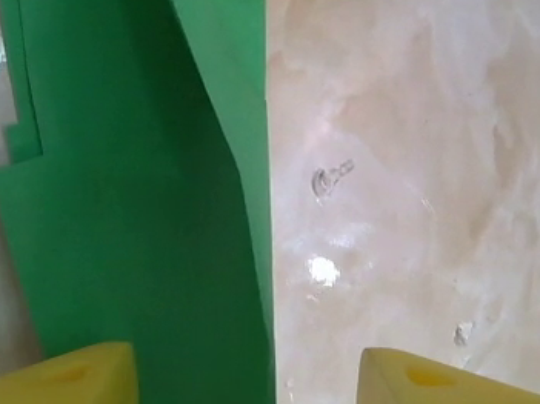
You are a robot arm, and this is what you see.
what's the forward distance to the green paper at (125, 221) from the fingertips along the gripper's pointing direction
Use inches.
The green paper at (125, 221) lies ahead of the gripper tips, along the gripper axis, by 0.7 in.

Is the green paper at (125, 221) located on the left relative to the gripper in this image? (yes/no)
Yes

